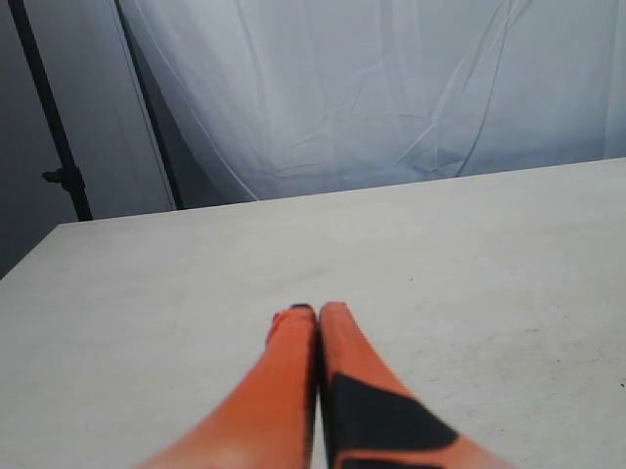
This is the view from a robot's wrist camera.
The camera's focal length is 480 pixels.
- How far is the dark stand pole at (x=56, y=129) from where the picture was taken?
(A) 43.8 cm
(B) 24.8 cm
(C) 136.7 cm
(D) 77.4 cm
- D
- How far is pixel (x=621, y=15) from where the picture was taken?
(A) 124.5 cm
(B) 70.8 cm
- B
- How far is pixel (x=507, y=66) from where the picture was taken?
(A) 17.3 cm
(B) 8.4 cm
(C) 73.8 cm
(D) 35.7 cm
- C
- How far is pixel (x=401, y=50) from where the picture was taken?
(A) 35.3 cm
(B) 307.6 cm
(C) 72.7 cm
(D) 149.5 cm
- C
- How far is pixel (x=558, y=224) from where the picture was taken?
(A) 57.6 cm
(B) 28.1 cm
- A
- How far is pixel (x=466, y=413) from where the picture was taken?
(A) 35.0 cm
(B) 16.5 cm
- A
